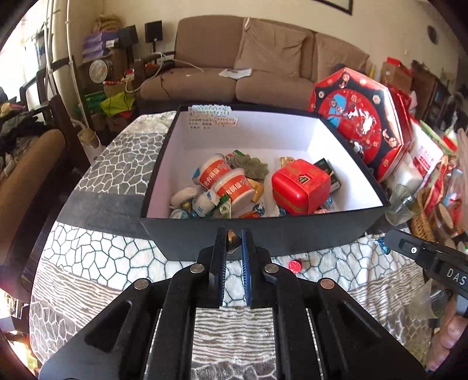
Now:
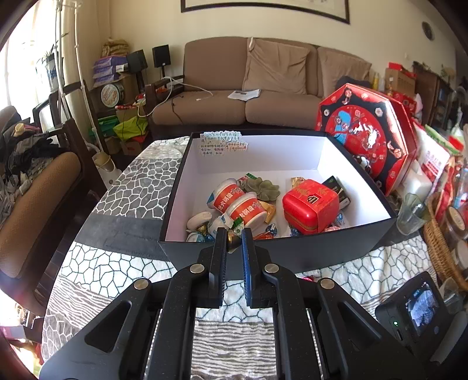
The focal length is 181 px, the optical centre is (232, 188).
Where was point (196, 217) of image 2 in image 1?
[181, 193]
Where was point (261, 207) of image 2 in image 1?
[249, 184]
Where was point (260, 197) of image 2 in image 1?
[248, 175]
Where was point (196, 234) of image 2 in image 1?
[180, 211]
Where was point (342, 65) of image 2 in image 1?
[339, 52]
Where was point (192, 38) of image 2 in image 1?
[186, 14]
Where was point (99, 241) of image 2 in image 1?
[80, 219]
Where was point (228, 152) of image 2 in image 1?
[216, 127]
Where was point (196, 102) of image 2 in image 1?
[185, 78]
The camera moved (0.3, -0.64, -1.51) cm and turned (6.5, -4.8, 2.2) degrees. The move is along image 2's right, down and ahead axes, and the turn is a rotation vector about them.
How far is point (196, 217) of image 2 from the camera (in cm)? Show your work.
In image 1: (181, 193)
Lens distortion: small
With the camera's turn undone = (181, 193) rotated by (-6.5, 4.8, -2.2) degrees = (197, 215)
Parallax in y = 215 - 217 = -2 px, too small to triangulate
Depth by eye ≈ 29.5 cm
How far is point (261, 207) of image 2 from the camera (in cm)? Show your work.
In image 1: (249, 184)
Lens distortion: small
With the camera's turn undone = (249, 184) rotated by (-6.5, 4.8, -2.2) degrees = (265, 204)
Parallax in x = 265 - 261 = 4 px, too small to triangulate
Depth by eye ≈ 29.7 cm
